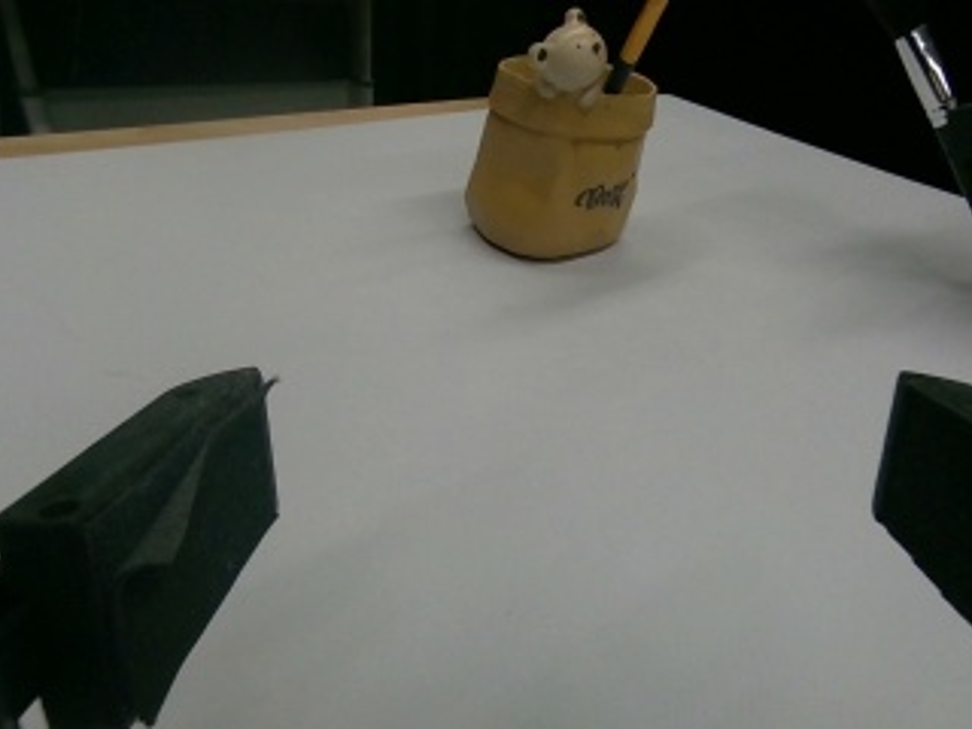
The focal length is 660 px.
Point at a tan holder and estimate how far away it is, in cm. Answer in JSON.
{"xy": [557, 162], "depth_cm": 28.8}
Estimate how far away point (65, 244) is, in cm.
27.5
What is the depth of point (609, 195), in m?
0.309
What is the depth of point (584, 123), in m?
0.280
